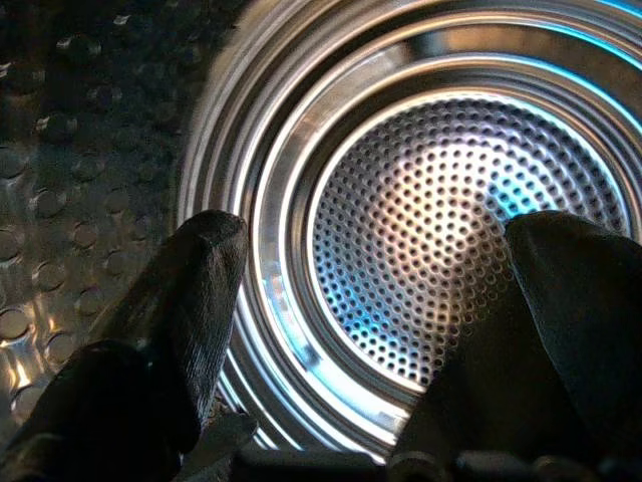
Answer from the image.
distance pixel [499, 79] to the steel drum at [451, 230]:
151mm.
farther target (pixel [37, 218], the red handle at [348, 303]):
Red handle not visible.
